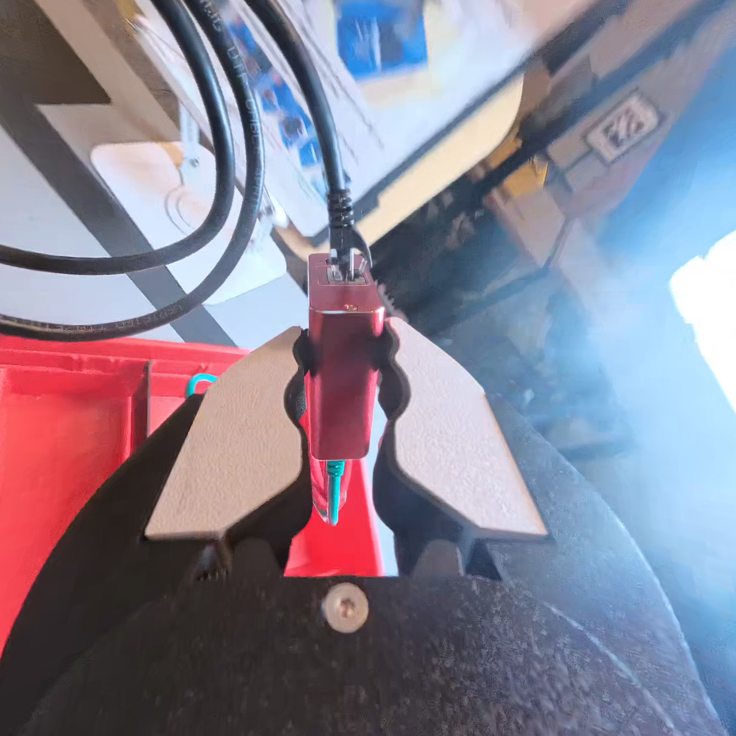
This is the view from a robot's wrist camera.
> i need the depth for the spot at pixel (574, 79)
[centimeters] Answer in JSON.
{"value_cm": 107.6}
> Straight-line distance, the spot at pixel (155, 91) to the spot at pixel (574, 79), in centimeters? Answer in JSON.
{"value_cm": 117.9}
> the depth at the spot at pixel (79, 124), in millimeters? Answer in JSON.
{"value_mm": 389}
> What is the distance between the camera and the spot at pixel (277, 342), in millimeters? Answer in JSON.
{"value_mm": 113}
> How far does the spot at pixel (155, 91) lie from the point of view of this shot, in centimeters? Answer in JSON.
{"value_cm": 48.0}
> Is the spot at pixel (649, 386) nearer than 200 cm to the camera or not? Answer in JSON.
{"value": true}
